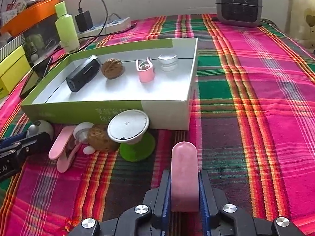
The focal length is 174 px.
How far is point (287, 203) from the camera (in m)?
0.107
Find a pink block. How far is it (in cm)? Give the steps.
Location: (184, 171)
Edges: (184, 141), (184, 212)
Span in the image = 212 - 141 = 71 px
Real span: about 4.7 cm
Distance from the camera = focal length * real span / span in the image = 174 * 4.7 / 71 = 11.5 cm
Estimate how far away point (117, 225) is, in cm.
6.5
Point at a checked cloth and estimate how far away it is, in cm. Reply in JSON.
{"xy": [297, 140], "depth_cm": 14.2}
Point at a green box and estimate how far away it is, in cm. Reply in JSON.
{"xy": [116, 112], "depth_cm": 15.0}
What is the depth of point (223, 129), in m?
0.159
